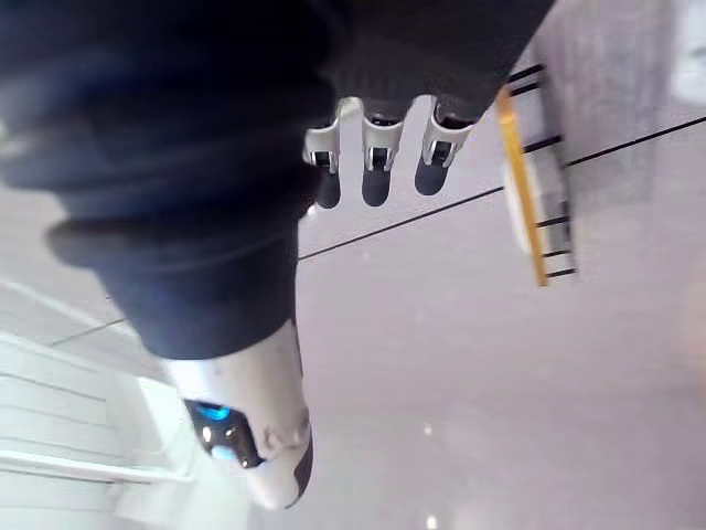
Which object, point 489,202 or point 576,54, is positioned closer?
point 576,54

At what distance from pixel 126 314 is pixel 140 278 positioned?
1.3 cm

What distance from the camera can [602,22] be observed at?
0.304 m

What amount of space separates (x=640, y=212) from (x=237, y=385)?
0.591m

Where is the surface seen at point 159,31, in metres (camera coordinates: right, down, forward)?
(-0.019, -0.026, 0.035)

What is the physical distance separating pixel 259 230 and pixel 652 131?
1.663ft

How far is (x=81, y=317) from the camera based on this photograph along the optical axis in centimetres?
69.6

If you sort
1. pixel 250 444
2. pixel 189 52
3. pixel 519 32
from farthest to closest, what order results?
pixel 250 444 → pixel 519 32 → pixel 189 52

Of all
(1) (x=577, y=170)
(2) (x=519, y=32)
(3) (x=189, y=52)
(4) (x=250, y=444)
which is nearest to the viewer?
(3) (x=189, y=52)

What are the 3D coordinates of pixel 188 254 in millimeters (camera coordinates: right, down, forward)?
(-27, -4, 58)

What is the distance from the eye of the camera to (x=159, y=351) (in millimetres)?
75

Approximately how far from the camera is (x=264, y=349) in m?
0.086

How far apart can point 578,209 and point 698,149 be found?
135 mm

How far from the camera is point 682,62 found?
1.034ft

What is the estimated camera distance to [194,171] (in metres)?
0.050

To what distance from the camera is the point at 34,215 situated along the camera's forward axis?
0.450 metres

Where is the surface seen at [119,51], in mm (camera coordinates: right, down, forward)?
(-24, -25, 36)

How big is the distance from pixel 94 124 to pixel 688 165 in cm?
58.4

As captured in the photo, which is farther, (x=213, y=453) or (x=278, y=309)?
(x=213, y=453)

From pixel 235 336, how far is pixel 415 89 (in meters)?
0.070

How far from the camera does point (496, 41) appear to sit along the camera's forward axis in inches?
2.41

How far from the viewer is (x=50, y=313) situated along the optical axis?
0.697 m

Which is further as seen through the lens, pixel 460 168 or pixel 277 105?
pixel 460 168
